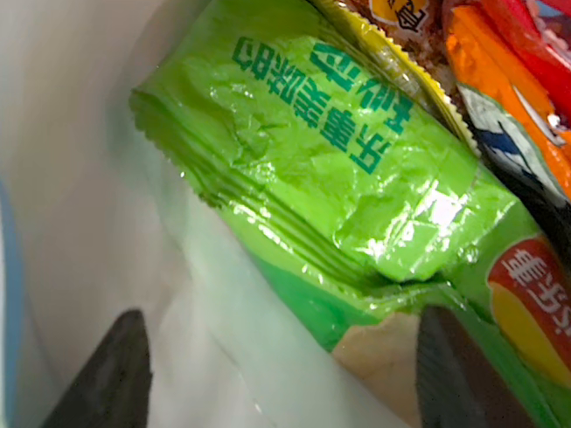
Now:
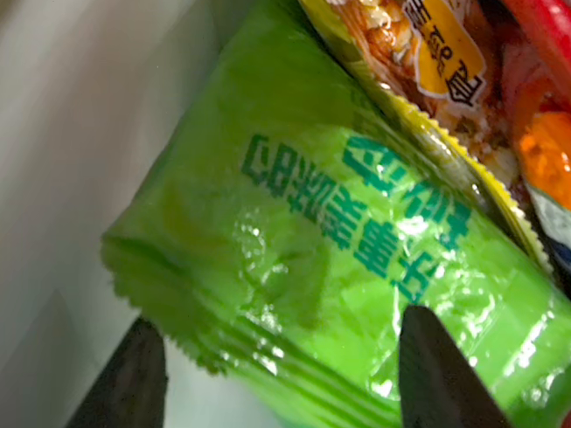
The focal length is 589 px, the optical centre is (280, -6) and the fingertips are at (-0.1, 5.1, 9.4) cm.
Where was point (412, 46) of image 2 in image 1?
out of view
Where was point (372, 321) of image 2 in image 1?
[336, 186]
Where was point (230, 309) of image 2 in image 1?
[225, 161]
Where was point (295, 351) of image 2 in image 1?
[277, 200]
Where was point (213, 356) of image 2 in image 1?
[212, 195]
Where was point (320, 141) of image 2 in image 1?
[292, 44]
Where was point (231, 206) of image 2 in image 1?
[224, 82]
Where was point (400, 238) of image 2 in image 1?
[357, 123]
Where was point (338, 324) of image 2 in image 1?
[309, 182]
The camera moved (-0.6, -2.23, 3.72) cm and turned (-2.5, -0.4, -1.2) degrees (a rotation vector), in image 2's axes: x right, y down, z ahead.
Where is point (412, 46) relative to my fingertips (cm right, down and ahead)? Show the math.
Same point in image 1: out of view, so can't triangulate
Depth by eye ≈ 10.8 cm
Right of the camera = (x − centre x) × depth ÷ focal length = (412 − 280) × 10.8 ÷ 589 = 2.4 cm
Down from the camera = (y − centre y) × depth ÷ focal length = (46 − (-6)) × 10.8 ÷ 589 = 1.0 cm
Offset = (right, down, depth) − fingertips = (2.4, 1.0, 10.8) − (-0.1, 5.1, 9.4) = (2.5, -4.1, 1.4) cm
Would closing now pinch that exact spot? no
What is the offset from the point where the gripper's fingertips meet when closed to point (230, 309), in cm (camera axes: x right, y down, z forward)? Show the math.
Same point in image 1: (225, 161)
Lens distortion: small
With the camera's turn undone = (225, 161) rotated by (2.5, 0.4, 1.2) degrees = (227, 132)
Shift in y = 132 − 309 = -177 px
Pixels from centre = 132 − (-6) = 138 px
Depth = (focal length × move down − pixels from centre × move ahead) ÷ shift = (589 × (-2.23) − 138 × 3.72) ÷ (-177) = (-1313.47 − 513.36) ÷ (-177) = -1826.83 ÷ (-177) = 10.3 cm
Right of the camera ≈ -0.9 cm
Down from the camera ≈ 5.1 cm
Offset = (right, down, depth) − fingertips = (-0.9, 5.1, 10.3) − (-0.1, 5.1, 9.4) = (-0.8, 0.0, 0.9) cm
Would closing now pinch that exact spot? maybe
